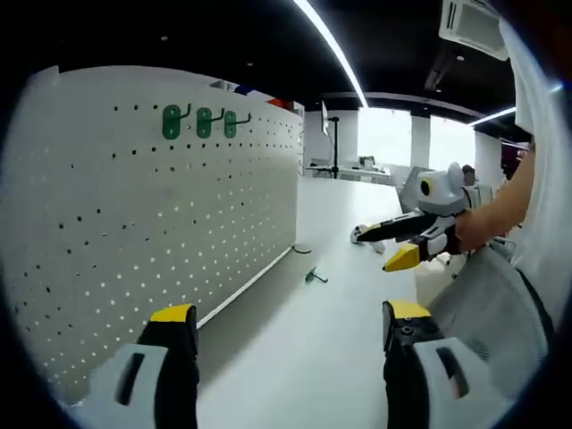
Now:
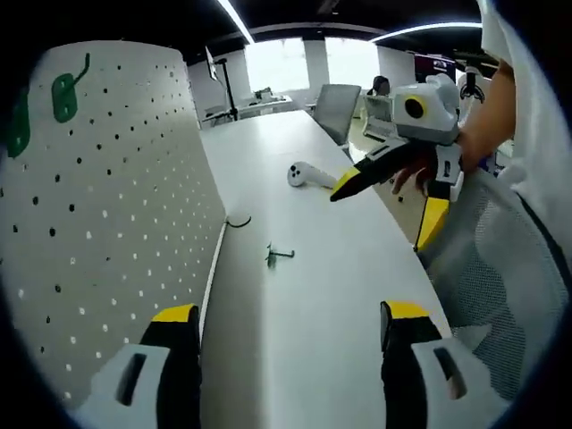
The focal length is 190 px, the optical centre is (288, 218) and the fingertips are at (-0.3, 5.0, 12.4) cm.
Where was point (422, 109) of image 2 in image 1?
[428, 188]
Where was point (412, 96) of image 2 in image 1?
[424, 178]
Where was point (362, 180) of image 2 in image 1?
[380, 233]
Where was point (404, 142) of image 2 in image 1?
[420, 214]
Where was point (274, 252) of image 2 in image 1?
[315, 274]
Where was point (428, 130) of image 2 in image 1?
[432, 205]
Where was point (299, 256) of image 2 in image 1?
[330, 283]
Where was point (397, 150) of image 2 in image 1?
[413, 219]
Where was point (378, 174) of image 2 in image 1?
[395, 232]
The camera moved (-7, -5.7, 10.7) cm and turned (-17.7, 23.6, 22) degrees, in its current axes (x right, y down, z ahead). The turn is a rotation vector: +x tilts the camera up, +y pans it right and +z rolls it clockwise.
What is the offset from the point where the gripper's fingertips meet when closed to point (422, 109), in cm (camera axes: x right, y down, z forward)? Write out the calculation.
In image 1: (428, 188)
Lens distortion: too large to triangulate
Estimated depth ≈ 13.3 cm
Right of the camera ≈ 13.7 cm
Down from the camera ≈ -11.1 cm
Offset = (right, down, depth) − fingertips = (13.7, -11.1, 13.3) − (-0.3, 5.0, 12.4) = (14.0, -16.1, 0.9) cm
Is that point where the fingertips would close? no
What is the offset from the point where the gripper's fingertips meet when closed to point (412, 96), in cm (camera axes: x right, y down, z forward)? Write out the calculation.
In image 1: (424, 178)
Lens distortion: too large to triangulate
Estimated depth ≈ 13.3 cm
Right of the camera ≈ 12.8 cm
Down from the camera ≈ -12.6 cm
Offset = (right, down, depth) − fingertips = (12.8, -12.6, 13.3) − (-0.3, 5.0, 12.4) = (13.1, -17.6, 0.9) cm
Is that point where the fingertips would close? no
